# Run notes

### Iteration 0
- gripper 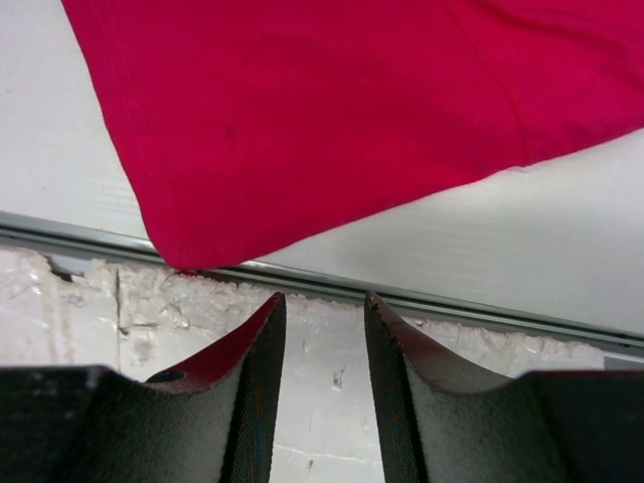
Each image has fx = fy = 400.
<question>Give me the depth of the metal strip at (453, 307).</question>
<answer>18.9 centimeters</answer>

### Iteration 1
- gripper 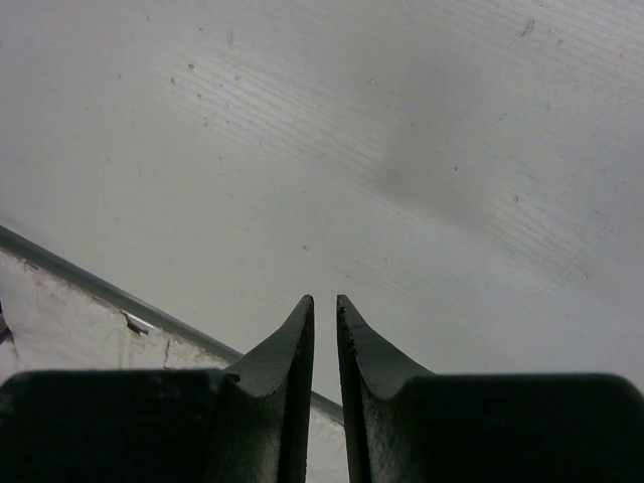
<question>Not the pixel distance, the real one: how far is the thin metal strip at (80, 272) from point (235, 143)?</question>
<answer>18.5 centimeters</answer>
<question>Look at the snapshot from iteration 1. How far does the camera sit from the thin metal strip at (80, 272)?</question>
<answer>31.3 centimeters</answer>
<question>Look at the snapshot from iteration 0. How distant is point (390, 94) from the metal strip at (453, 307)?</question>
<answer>10.1 centimeters</answer>
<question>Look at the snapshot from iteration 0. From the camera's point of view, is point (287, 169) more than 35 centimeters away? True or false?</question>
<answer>false</answer>
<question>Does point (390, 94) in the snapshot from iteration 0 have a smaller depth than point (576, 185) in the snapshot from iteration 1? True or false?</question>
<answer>true</answer>
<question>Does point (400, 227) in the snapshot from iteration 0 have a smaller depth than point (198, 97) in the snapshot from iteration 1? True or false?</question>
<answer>true</answer>
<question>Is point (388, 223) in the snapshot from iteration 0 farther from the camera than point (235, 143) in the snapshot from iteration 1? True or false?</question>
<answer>false</answer>
